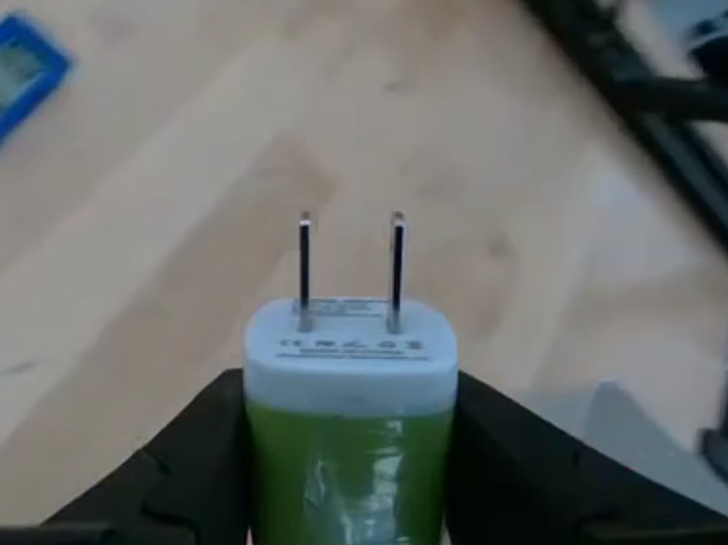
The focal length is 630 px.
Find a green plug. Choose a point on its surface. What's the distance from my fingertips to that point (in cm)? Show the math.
Where the fingertips would meet: at (335, 389), depth ≈ 11.0 cm
Green plug: at (352, 448), depth ≈ 8.4 cm
Ahead = object depth - fingertip depth = 8.4 - 11.0 = -2.6 cm
Right of the fingertips ≈ 0.0 cm
Down from the fingertips ≈ 0.4 cm
Straight-line distance = √(ahead² + right² + down²) = √((-2.6)² + 0.0² + 0.4²) = 2.6 cm
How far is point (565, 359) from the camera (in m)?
0.43
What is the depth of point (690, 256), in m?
0.55
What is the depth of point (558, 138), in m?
0.50
